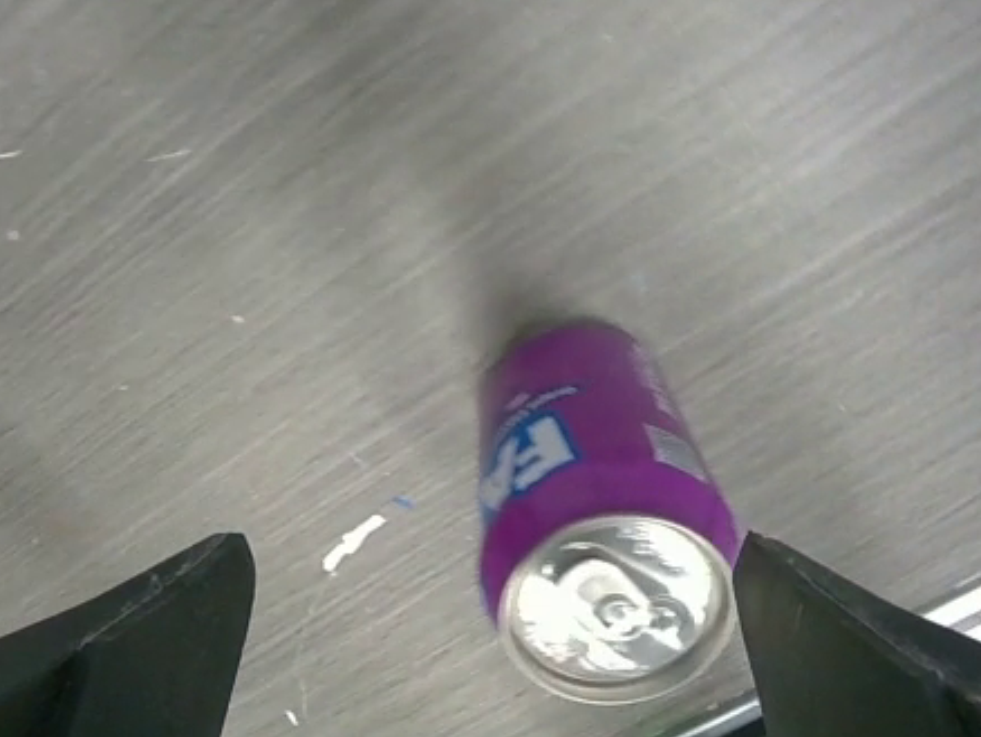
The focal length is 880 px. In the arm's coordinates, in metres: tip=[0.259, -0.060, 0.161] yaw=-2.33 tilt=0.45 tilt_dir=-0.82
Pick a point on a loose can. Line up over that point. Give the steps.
Loose can: pixel (601, 516)
Spot straight below the gripper: (483, 310)
Error right in the image ≈ 0.025 m
Error up in the image ≈ -0.015 m
Image right, in the arm's axes = (cos(yaw), sin(yaw)) = (cos(-2.33), sin(-2.33)) = (-0.688, -0.725)
Image up, in the arm's axes = (-sin(yaw), cos(yaw)) = (0.725, -0.688)
Move = error right × image right + error up × image up = 0.025 × (-0.688, -0.725) + (-0.015) × (0.725, -0.688) = (-0.028, -0.008) m
Target = tip + move = (0.259, -0.060) + (-0.028, -0.008) = (0.231, -0.068) m
Distance to move = √((-0.028)² + (-0.008)²) = 0.029 m
Lined up before moving (within 0.02 m)? 0.029 ≥ 0.02, so no
